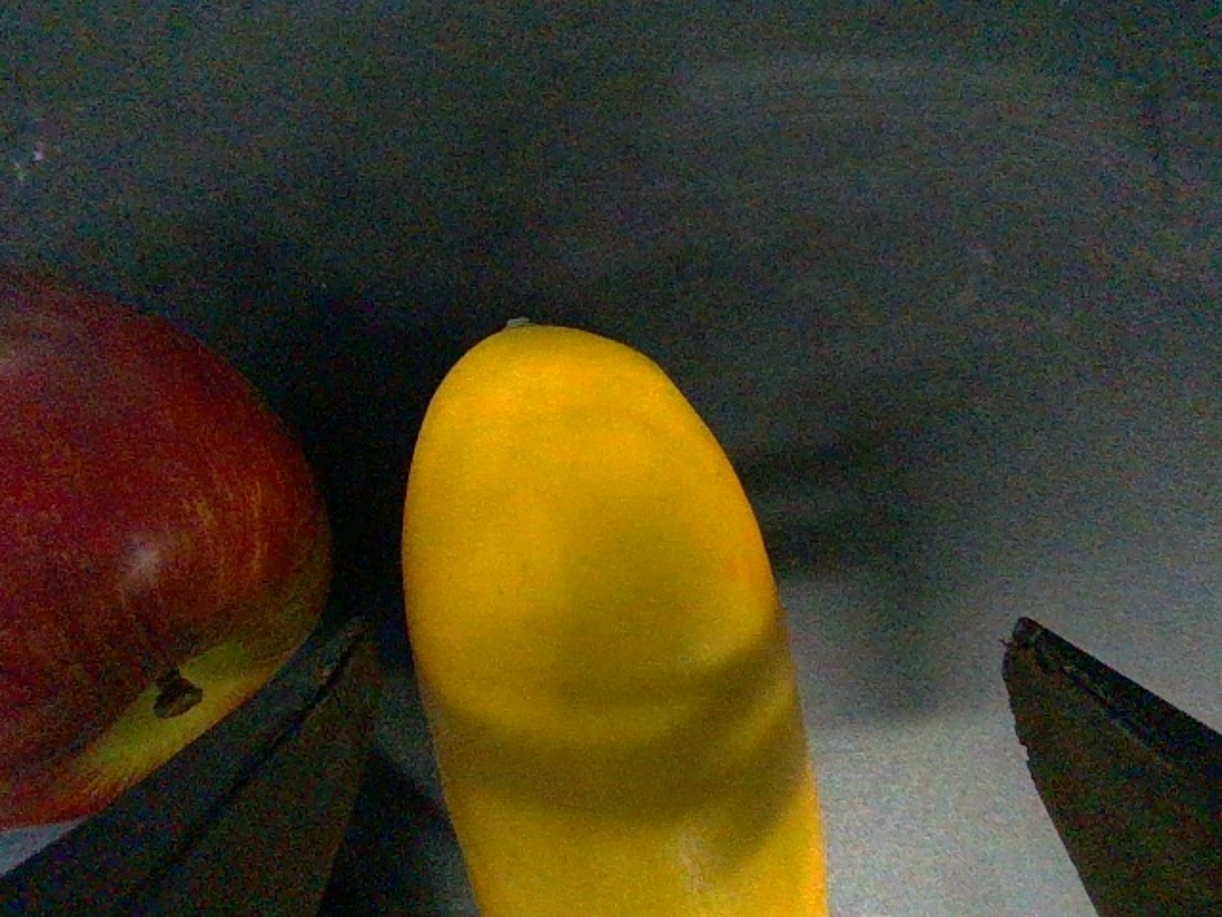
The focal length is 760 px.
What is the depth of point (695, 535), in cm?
9.9
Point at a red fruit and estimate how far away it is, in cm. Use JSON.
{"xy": [134, 554], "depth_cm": 9.3}
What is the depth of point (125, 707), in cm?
9.8
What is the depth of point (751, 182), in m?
0.147
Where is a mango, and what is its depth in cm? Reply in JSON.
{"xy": [575, 554], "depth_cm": 9.5}
